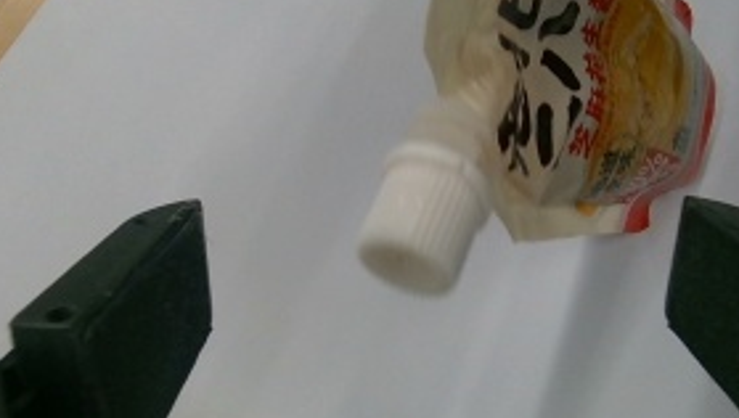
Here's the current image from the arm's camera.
- Estimate the camera's range to the surface at x=486, y=342. (Unit: m)
= 0.215
- Estimate the camera's range to the surface at x=88, y=149. (Unit: m)
= 0.315
- Estimate the camera's range to the surface at x=136, y=292. (Unit: m)
= 0.073
